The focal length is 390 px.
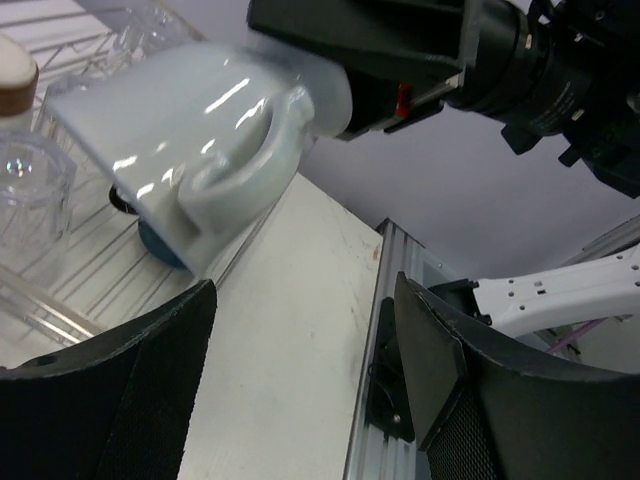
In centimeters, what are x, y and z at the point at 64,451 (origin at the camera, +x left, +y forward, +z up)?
(4.4, 6.5, -3.5)

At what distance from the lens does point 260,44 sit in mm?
147

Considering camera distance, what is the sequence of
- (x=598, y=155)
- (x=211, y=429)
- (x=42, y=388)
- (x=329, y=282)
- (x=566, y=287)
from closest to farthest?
1. (x=42, y=388)
2. (x=598, y=155)
3. (x=211, y=429)
4. (x=566, y=287)
5. (x=329, y=282)

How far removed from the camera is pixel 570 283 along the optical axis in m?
0.399

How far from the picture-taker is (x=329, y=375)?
1.507 ft

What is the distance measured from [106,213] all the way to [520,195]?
62.8 centimetres

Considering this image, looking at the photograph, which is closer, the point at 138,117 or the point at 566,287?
the point at 138,117

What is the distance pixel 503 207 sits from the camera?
0.690 metres

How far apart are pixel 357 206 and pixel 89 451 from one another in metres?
0.699

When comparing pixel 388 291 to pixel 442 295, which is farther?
pixel 388 291

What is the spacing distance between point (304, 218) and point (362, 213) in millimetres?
187

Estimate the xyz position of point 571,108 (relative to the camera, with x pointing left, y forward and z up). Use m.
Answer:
(-0.142, 0.223, 0.078)

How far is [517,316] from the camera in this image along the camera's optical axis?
40.5cm

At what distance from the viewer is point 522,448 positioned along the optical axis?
6.4 centimetres

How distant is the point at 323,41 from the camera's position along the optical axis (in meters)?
0.142

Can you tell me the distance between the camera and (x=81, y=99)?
12.2 cm

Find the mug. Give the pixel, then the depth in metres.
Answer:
[191,131], 0.128 metres

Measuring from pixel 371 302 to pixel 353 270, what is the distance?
56 millimetres
